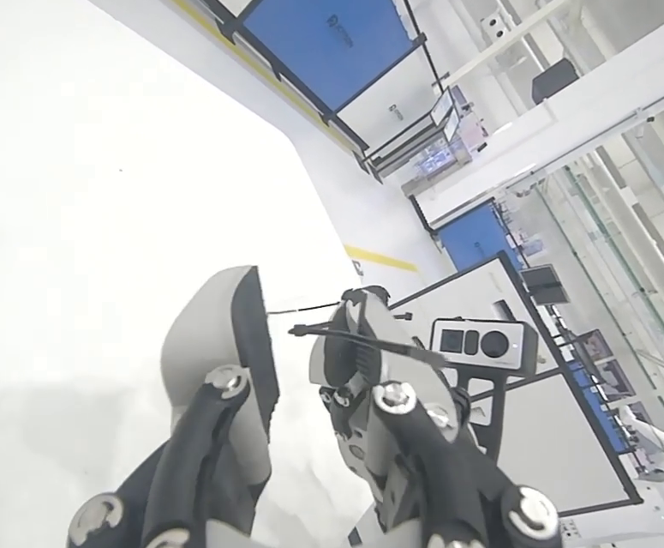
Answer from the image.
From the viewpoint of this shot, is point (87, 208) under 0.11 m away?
no
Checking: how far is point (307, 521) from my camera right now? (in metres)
around 0.31 m
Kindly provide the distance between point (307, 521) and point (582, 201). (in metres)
around 4.85 m
